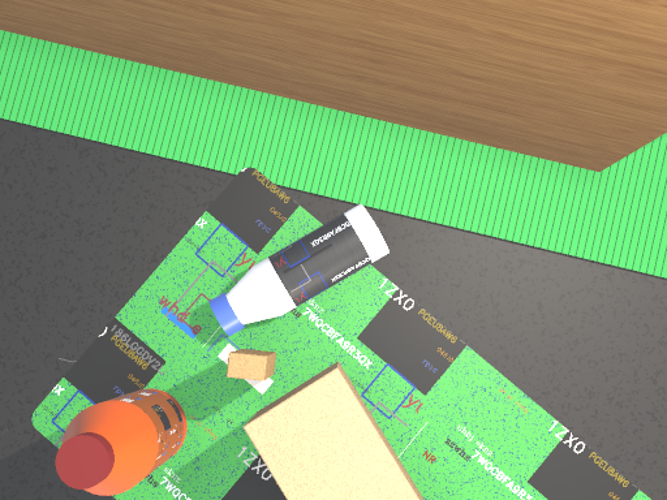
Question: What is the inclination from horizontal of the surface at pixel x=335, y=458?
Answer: 0°

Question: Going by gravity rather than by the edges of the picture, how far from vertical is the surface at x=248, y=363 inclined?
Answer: 90°

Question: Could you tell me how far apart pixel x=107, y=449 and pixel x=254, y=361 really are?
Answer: 12cm

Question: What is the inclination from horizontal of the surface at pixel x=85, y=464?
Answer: 0°

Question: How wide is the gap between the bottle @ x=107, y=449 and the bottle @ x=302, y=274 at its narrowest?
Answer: 6cm

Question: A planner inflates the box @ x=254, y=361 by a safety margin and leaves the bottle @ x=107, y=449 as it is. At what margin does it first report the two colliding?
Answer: 5cm

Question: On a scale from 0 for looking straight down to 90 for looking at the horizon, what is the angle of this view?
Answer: 5°

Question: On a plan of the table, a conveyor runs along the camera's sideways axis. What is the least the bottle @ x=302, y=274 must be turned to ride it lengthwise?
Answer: 30°

